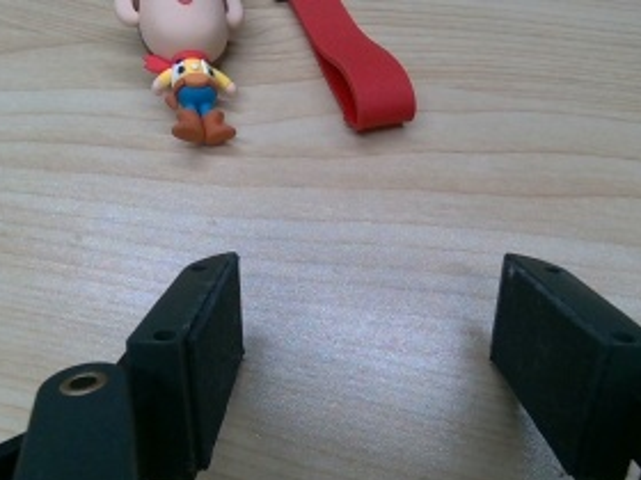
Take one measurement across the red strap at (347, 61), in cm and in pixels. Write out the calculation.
Real size ≈ 1.9 cm
Edges: (323, 73), (381, 45)
Size in the image = √((381 − 323)² + (73 − 45)²) = 64 px
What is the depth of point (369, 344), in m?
0.111
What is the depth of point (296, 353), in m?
0.110
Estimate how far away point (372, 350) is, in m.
0.111
